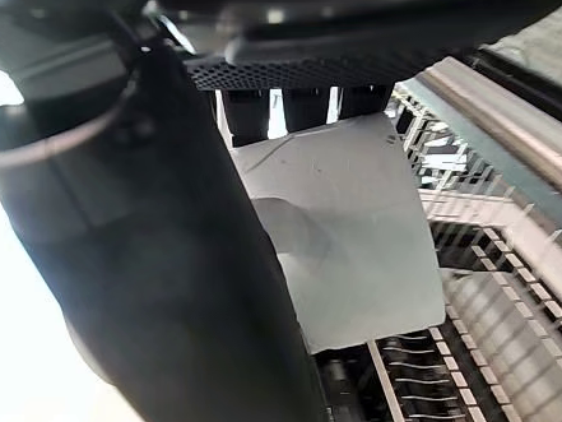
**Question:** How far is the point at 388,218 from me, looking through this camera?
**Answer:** 4.4 inches

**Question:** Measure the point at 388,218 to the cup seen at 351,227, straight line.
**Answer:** 0.4 inches

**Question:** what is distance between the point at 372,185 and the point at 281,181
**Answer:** 1.1 inches

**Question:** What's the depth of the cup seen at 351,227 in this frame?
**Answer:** 4.4 inches

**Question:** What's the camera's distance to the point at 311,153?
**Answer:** 4.7 inches

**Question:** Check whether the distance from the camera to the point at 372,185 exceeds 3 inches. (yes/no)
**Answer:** Yes

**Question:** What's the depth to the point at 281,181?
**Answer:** 4.6 inches

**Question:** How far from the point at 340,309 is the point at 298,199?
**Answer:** 1.3 inches

